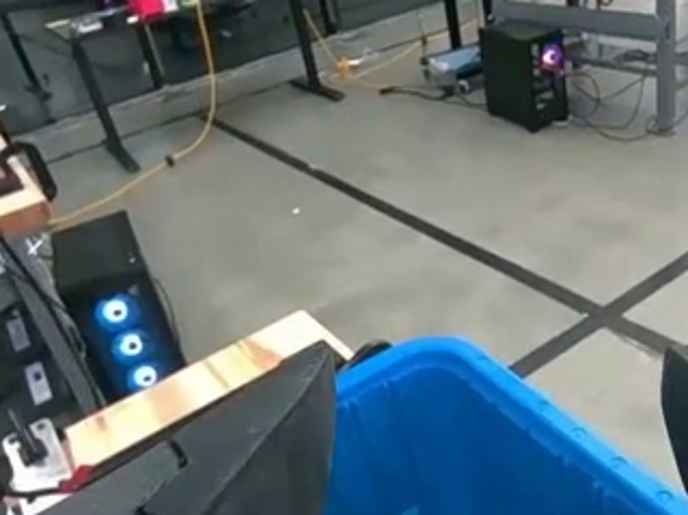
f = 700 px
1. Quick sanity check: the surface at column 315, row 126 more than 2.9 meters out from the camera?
Yes.
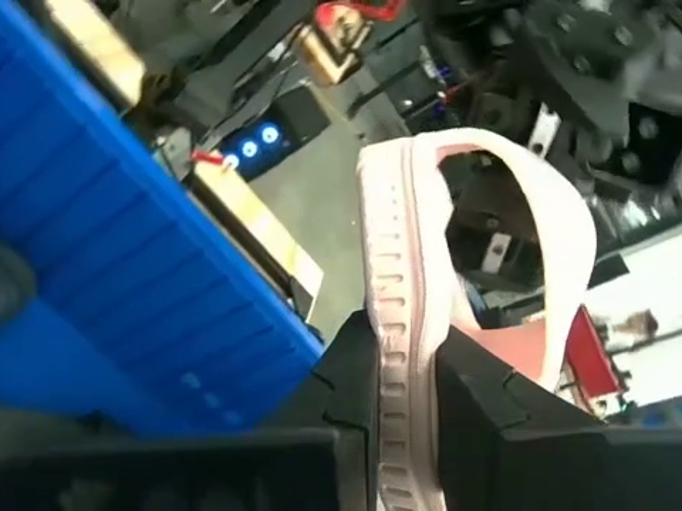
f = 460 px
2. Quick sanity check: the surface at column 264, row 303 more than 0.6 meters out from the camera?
No.
